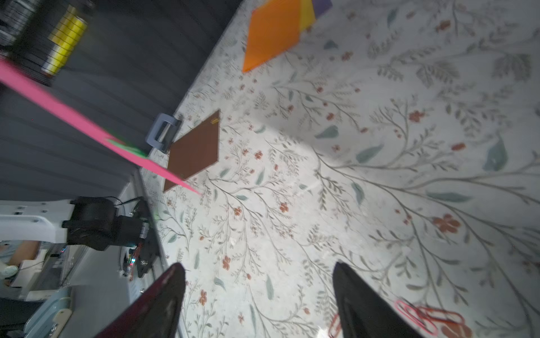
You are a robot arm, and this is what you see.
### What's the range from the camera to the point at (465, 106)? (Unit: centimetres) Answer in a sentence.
From the lens, the point at (465, 106) is about 18 cm away.

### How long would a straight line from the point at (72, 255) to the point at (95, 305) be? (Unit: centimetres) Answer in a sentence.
Going straight from the point at (72, 255) to the point at (95, 305) covers 44 cm.

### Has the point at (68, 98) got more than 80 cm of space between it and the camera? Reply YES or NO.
NO

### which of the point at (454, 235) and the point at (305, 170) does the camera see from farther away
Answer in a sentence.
In this photo, of the point at (454, 235) and the point at (305, 170), the more distant one is the point at (305, 170).

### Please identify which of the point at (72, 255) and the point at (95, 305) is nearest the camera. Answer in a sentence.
Checking the point at (72, 255) against the point at (95, 305), the one with less depth is the point at (95, 305).

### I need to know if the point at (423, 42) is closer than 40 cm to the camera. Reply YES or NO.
YES

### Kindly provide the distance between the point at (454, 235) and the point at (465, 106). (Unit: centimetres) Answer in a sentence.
The vector from the point at (454, 235) to the point at (465, 106) has a length of 12 cm.

